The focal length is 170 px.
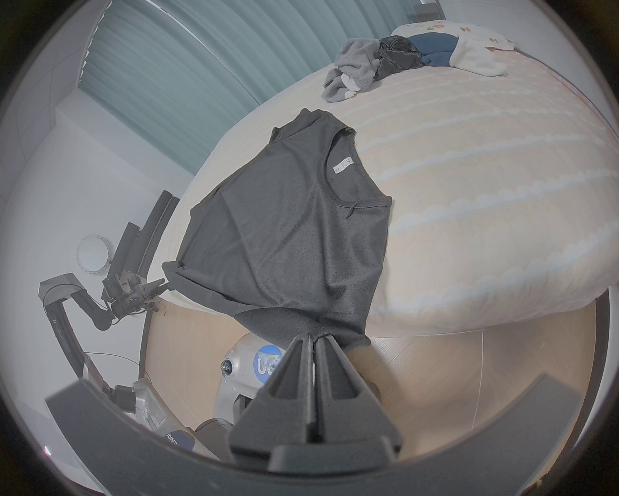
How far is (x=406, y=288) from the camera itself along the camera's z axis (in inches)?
5.26

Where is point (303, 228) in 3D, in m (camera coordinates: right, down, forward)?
(-0.007, -0.024, 0.203)

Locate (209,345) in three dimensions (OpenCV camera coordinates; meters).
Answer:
(-0.633, 0.616, 0.872)

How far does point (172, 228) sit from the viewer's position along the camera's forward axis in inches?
27.33

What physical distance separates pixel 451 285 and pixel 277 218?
221mm

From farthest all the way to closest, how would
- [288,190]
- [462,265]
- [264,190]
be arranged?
1. [264,190]
2. [288,190]
3. [462,265]

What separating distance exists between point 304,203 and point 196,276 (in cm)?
26.5

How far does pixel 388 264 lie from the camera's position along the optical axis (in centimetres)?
14.6

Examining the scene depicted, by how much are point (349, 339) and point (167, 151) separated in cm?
322.1

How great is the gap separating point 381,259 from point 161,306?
262.4cm

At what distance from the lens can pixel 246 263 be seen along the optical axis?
0.234 m

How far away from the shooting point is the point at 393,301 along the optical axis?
0.454 feet

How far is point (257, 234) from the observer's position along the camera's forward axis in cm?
24.6

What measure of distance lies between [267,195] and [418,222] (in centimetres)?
23.4

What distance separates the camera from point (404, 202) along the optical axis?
159mm

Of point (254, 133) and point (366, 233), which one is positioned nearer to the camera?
point (366, 233)

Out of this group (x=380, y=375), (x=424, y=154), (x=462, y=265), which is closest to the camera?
(x=462, y=265)

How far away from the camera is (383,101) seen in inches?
10.12

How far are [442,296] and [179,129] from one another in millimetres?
2837

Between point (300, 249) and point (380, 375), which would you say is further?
point (380, 375)

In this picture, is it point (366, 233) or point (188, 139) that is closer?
point (366, 233)

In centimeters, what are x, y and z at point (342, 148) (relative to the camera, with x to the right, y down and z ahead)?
(5.5, -16.3, 24.6)

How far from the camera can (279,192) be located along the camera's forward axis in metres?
0.265
